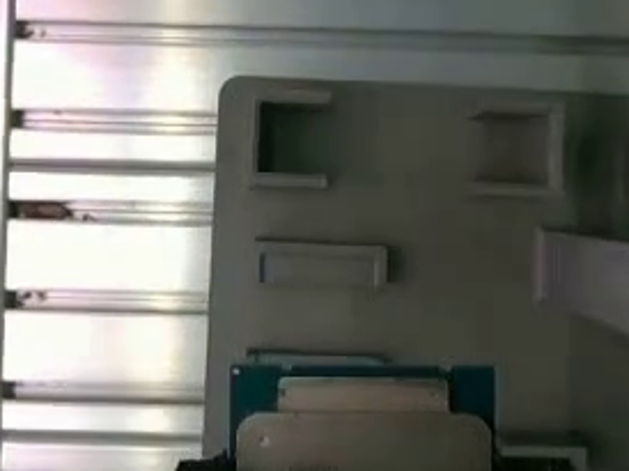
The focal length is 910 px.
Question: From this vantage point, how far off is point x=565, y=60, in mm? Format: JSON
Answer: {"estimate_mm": 400}

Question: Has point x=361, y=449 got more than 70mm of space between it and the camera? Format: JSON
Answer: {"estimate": true}

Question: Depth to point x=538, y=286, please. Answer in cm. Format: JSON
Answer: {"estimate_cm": 39.6}

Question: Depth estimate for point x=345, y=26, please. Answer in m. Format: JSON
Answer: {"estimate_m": 0.396}

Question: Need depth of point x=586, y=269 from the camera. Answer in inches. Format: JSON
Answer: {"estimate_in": 13.1}

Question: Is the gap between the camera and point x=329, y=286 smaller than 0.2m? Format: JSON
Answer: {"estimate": false}

